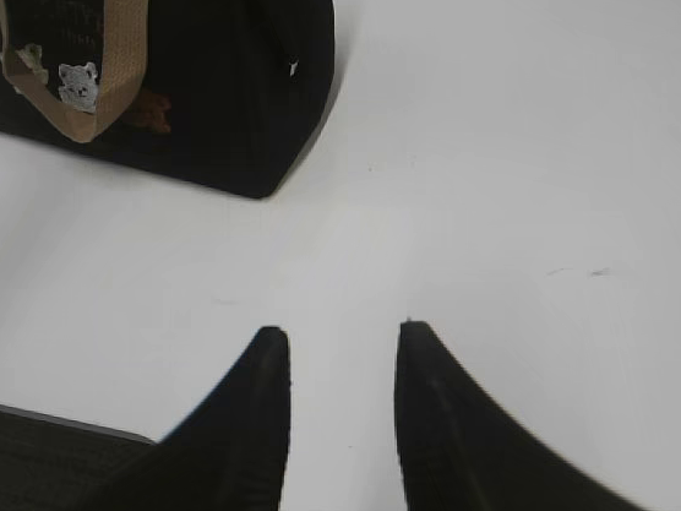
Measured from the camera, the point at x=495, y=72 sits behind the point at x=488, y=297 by 11.1 centimeters.
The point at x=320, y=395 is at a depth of 34.5 centimeters.
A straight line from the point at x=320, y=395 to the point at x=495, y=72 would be 30.0 centimeters long.
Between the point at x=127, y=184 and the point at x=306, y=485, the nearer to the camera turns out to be the point at x=306, y=485.
